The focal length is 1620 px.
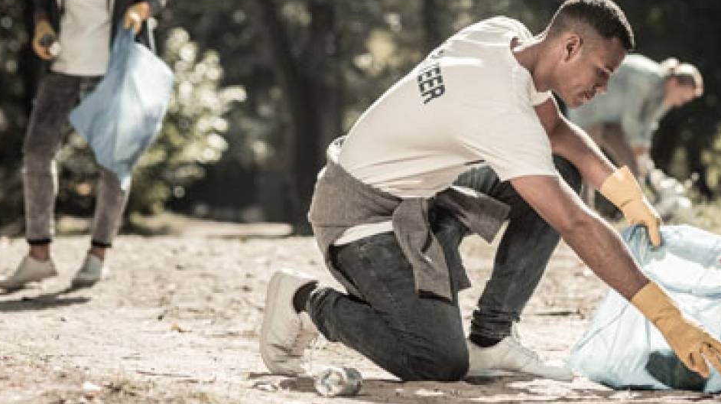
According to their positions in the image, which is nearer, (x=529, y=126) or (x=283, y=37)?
(x=529, y=126)

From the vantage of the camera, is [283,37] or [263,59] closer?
[283,37]

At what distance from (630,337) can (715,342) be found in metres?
0.70

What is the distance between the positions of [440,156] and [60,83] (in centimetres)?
346

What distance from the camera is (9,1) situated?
19.6m

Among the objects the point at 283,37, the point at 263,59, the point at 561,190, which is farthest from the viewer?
the point at 263,59

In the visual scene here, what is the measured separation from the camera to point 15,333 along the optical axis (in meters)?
6.66

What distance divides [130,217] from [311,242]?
9309 millimetres

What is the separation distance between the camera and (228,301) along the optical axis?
8203mm

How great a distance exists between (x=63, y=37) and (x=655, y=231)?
12.3ft

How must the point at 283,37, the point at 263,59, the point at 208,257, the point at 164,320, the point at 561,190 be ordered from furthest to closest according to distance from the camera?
the point at 263,59, the point at 283,37, the point at 208,257, the point at 164,320, the point at 561,190

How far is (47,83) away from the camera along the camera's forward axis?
8.29 meters

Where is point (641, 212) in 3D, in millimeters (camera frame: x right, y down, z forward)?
(987, 37, 5664)

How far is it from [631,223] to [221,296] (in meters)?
3.18

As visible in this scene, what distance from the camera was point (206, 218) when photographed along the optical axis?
94.8 ft

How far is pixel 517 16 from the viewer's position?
943 inches

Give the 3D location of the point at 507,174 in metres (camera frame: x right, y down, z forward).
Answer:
(0.46, -0.09, 5.02)

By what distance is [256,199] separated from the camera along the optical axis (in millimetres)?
35082

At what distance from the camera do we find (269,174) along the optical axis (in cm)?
3578

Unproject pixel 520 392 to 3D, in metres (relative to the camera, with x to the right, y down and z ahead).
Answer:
(0.54, 0.64, 5.49)

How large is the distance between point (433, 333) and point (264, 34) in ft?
59.0

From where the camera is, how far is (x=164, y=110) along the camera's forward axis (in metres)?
8.18

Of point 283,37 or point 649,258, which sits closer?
point 649,258
